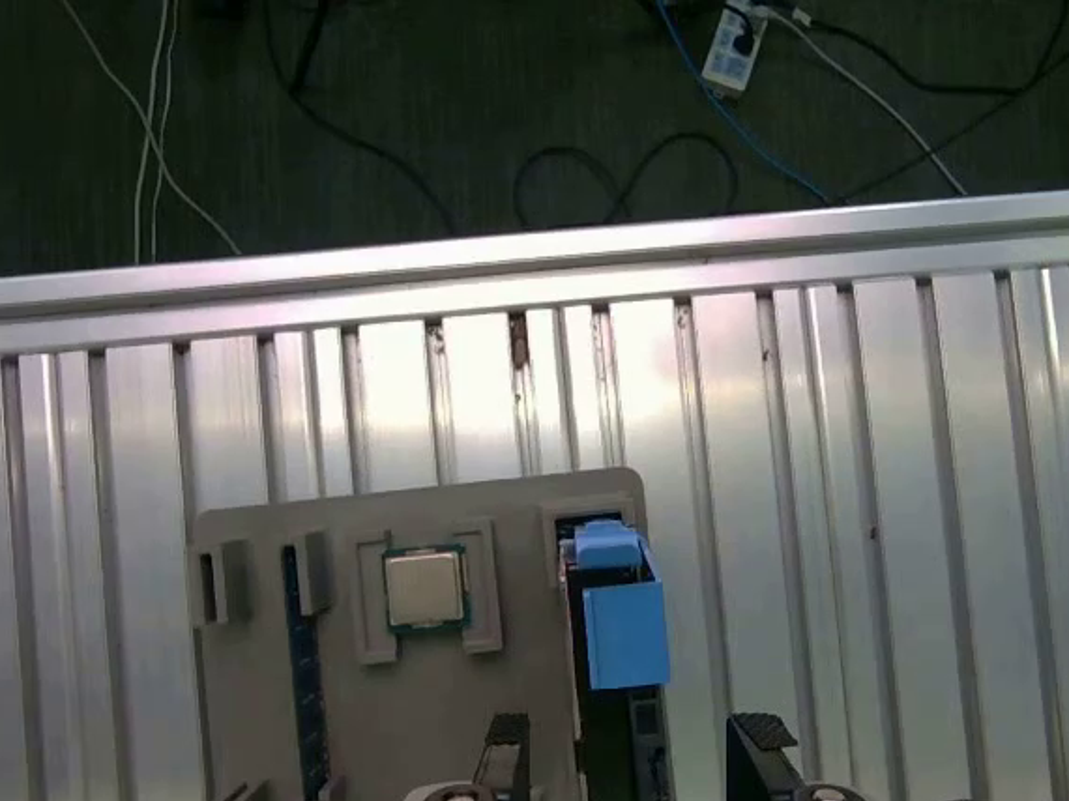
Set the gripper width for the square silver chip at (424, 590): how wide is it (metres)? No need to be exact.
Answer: Around 0.03 metres.
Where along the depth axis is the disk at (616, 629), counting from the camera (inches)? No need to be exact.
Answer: Around 8 inches.
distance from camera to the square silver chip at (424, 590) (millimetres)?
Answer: Around 328 millimetres.
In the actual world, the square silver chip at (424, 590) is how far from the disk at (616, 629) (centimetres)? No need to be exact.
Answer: Around 16 centimetres.
